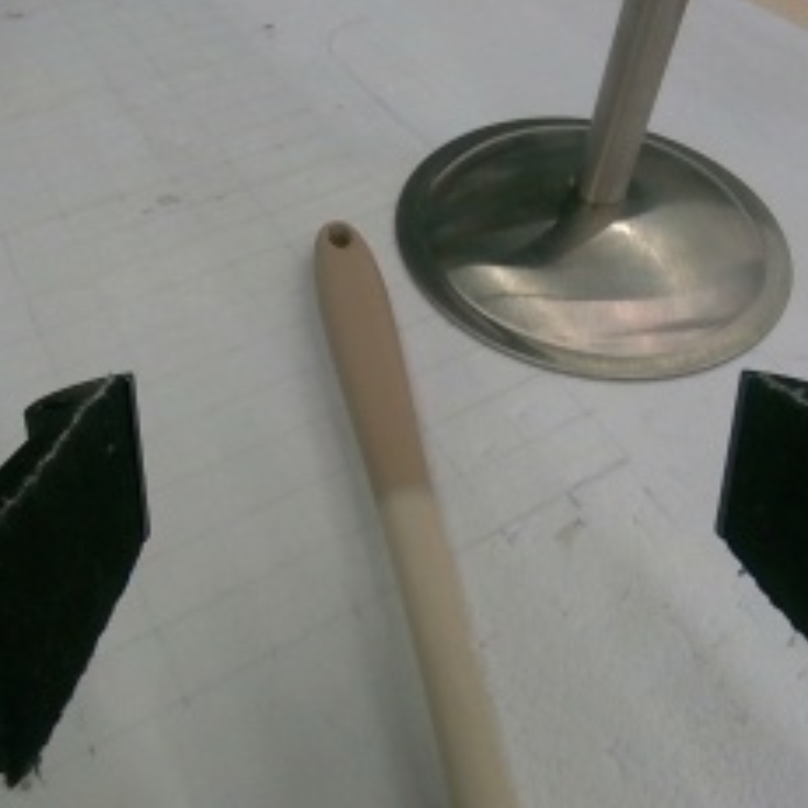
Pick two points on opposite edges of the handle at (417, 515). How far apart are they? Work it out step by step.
Real size ≈ 1.5 cm
Opposite edges: (385, 524), (439, 510)
Size in pixels = √((439 − 385)² + (524 − 510)²) = 56 px
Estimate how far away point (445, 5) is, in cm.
40.7
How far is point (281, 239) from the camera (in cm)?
29.0
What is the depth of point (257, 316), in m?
0.27
